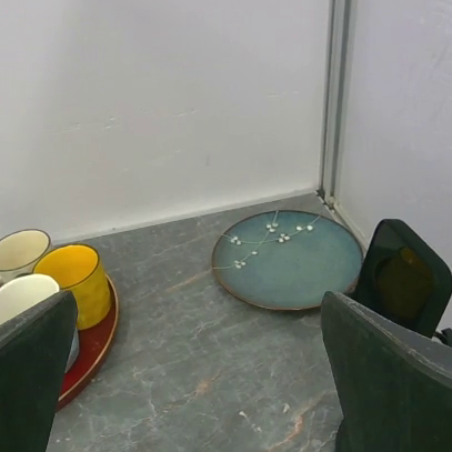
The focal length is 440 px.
Please say distance from gripper finger tip until the red tray at (97, 339). (in millimeters)
Answer:
about 442 mm
